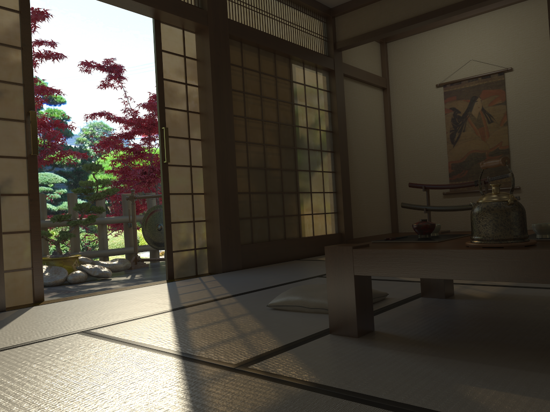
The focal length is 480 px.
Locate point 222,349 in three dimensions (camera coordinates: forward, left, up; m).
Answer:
(1.77, 0.20, -0.53)

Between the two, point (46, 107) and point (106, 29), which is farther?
point (106, 29)

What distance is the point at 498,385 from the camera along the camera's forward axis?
4.14 feet

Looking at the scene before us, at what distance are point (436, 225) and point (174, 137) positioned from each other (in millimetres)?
2651

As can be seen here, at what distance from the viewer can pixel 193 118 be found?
4360mm

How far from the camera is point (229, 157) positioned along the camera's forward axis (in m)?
4.40

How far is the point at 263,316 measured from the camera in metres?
2.31

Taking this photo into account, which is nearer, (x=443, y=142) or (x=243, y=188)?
(x=243, y=188)

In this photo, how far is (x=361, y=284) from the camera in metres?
1.86

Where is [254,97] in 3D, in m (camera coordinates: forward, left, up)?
(4.85, 0.20, 1.10)

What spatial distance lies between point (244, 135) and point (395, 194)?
3027 millimetres

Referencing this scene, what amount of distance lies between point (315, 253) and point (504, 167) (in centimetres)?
265

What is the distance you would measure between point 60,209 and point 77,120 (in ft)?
6.11

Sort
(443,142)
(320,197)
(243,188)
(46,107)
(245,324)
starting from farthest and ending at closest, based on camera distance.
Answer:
1. (46,107)
2. (443,142)
3. (320,197)
4. (243,188)
5. (245,324)

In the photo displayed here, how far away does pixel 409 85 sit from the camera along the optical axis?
6.73 metres

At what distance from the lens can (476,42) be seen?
6.12 meters

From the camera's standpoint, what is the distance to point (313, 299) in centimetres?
234

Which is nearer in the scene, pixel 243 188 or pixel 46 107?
pixel 243 188

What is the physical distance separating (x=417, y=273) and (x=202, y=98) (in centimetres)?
319

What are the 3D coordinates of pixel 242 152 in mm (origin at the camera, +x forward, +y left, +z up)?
(4667, 318, 524)

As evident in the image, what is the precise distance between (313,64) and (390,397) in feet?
15.9

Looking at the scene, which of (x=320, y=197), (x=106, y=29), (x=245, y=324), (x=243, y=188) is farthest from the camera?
(x=106, y=29)

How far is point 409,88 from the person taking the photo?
22.1ft
